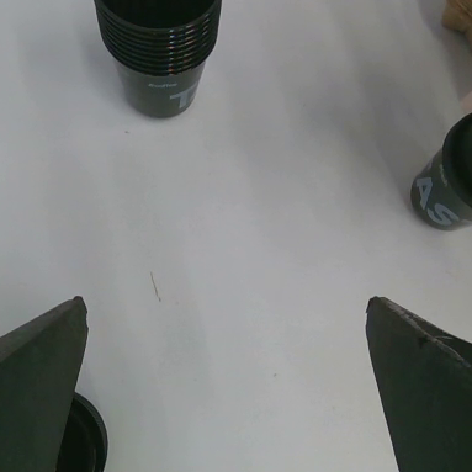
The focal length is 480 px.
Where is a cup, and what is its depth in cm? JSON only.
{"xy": [158, 1], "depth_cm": 36.6}
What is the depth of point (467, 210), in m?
0.370
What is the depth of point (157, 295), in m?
0.404
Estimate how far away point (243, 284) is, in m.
0.415
